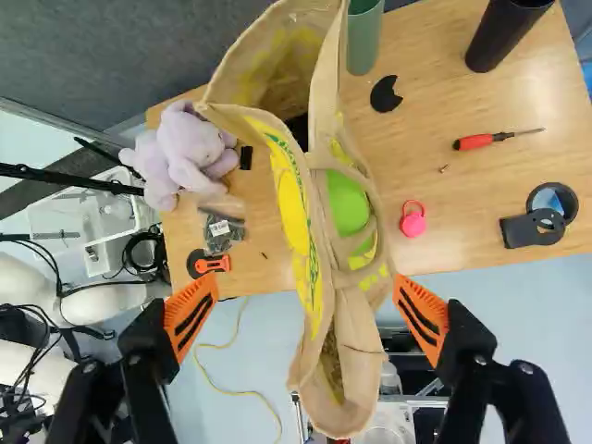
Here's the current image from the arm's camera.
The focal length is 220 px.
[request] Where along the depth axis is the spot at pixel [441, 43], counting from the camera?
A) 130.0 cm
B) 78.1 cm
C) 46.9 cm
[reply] C
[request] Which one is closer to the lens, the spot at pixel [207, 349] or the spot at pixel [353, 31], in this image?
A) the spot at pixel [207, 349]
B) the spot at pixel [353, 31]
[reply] B
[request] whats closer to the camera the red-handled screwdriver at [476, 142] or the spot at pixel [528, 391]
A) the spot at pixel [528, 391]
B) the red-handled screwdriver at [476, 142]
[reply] A
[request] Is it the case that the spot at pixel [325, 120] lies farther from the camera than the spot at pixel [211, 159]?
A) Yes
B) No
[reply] B
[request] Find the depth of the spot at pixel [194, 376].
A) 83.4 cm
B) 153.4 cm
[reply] B
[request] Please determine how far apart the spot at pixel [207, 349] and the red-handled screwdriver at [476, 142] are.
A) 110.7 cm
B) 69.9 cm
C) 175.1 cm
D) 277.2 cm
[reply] C
